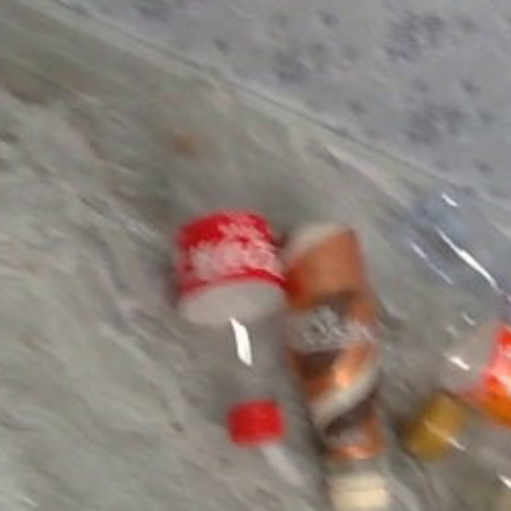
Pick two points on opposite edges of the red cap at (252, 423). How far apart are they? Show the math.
Physical span ≈ 2.9 cm
Endpoints: (228, 426), (282, 420)
Span in the image = √((282 − 228)² + (426 − 420)²) = 54 px
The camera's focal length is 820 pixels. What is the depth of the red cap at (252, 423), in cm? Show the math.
Distance = focal length × physical span / span in the image = 820 × 2.9 / 54 = 44.0 cm
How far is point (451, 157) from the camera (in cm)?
65.3
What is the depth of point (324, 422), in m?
0.466
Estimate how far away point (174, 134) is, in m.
0.584
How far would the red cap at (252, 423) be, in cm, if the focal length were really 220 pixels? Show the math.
Distance = focal length × physical span / span in the image = 220 × 2.9 / 54 = 11.8 cm
